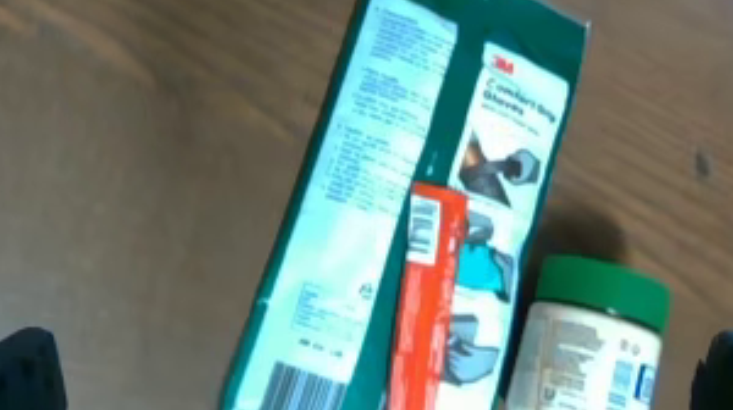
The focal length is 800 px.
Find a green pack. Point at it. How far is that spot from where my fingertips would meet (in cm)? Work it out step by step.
Where the fingertips would meet: pixel (364, 373), depth ≈ 9.5 cm
Green pack: pixel (460, 57), depth ≈ 43.4 cm
Forward = object depth − fingertip depth = 43.4 − 9.5 = 33.9 cm
Right of the fingertips ≈ 4.9 cm
Down from the fingertips ≈ -5.3 cm
Total distance = √(forward² + right² + down²) = √(33.9² + 4.9² + (-5.3)²) = 34.7 cm
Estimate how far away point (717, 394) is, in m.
0.090
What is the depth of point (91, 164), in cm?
36.7
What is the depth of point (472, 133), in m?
0.427
